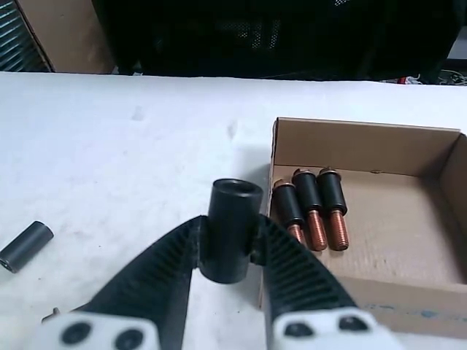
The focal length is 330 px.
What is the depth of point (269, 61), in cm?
59.0
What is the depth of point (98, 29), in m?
1.165
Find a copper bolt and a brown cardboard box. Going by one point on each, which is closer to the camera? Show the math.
Copper bolt: at (336, 218), depth ~ 23.9 cm
Brown cardboard box: at (66, 28), depth ~ 98.3 cm
Comparison: 23.9 < 98.3
Answer: copper bolt
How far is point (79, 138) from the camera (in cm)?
33.7
